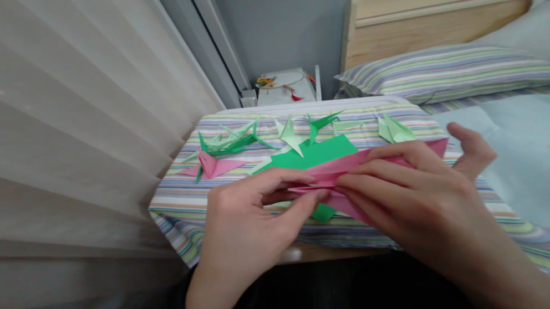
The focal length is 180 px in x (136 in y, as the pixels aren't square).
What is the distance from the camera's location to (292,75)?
0.892m

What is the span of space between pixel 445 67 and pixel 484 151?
71.5cm

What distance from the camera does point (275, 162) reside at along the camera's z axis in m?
0.303

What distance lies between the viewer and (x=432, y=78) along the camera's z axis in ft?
1.814

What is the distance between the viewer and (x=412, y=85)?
552 millimetres

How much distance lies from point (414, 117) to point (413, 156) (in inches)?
11.31

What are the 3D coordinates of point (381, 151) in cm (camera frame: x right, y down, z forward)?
(9.0, -0.3, 14.3)

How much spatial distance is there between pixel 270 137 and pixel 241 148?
64mm

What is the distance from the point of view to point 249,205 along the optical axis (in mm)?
120

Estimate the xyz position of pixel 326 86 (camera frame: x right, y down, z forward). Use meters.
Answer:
(0.327, -0.576, 1.108)

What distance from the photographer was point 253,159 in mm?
318

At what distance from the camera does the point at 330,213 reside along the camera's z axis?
0.690 feet

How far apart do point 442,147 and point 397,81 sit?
59.0 cm

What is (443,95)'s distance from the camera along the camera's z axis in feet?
1.949

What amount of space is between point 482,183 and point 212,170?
389 millimetres

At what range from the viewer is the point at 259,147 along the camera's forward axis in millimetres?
340

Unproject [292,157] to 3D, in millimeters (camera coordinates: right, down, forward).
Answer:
(30, 7, 307)
